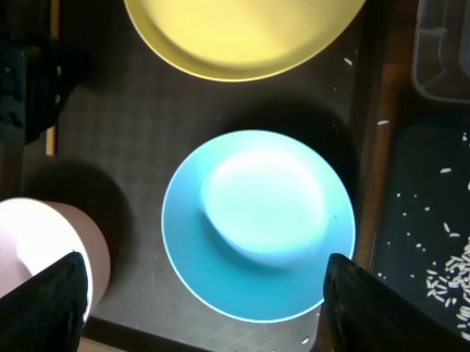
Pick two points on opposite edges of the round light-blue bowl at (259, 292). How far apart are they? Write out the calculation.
Actual span ≈ 12.3 cm
Edges: (206, 305), (305, 146)
Span in the image = √((305 - 206)² + (305 - 146)²) = 187 px
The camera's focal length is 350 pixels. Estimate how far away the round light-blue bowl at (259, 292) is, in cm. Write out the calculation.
Depth = focal length × actual span / span in the image = 350 × 12.3 / 187 = 23.0 cm
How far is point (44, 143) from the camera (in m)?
0.315
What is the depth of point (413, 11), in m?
0.232
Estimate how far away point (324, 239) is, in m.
0.244
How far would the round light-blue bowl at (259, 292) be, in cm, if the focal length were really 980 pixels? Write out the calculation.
Depth = focal length × actual span / span in the image = 980 × 12.3 / 187 = 64.5 cm
